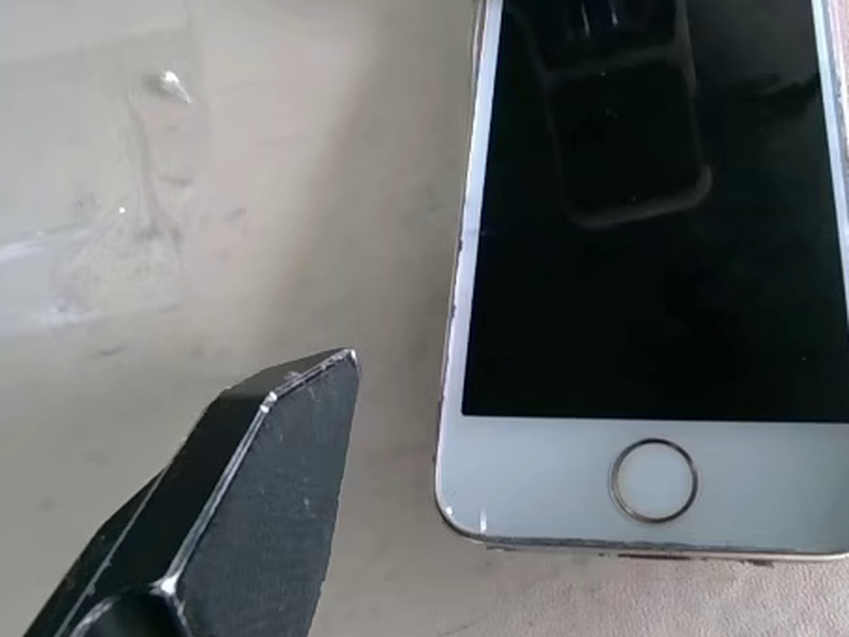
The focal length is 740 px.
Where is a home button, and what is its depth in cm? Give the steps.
Location: (651, 471)
Edges: (612, 481), (696, 481)
Apparent span = 696 - 612 = 84 px
Actual span ≈ 1.1 cm
Distance = focal length * actual span / apparent span = 740 * 1.1 / 84 = 9.7 cm
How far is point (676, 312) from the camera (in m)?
0.10
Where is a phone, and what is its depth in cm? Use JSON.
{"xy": [661, 378], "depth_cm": 9.9}
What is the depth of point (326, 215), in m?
0.13
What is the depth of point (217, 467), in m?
0.07
